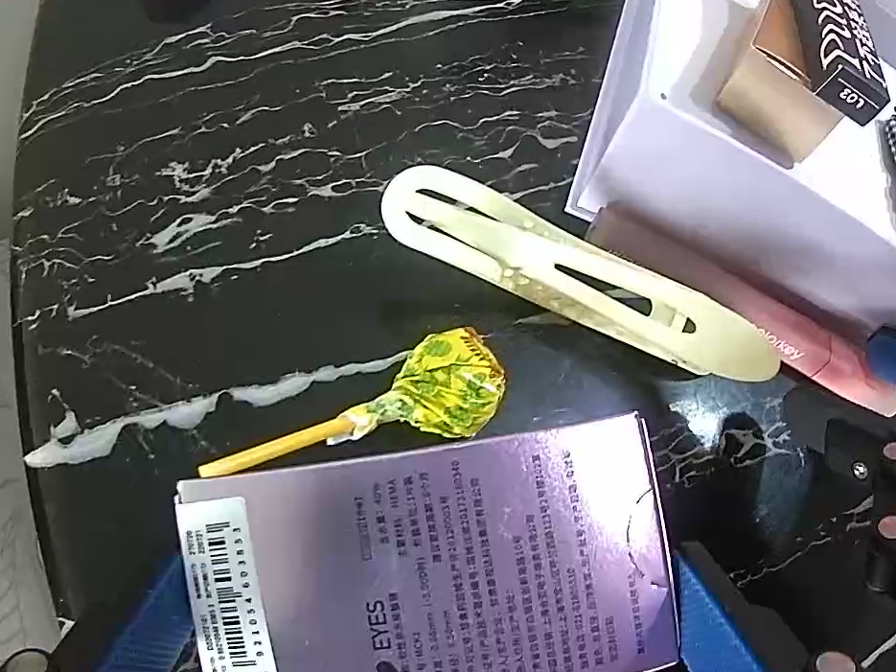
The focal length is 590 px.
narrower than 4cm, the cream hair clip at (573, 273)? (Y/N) Y
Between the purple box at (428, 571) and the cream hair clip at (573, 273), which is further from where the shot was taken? The cream hair clip is more distant.
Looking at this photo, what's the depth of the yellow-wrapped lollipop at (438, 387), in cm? 13.9cm or so.
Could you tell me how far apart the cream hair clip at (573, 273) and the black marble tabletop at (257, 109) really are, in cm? It's about 12.1cm.
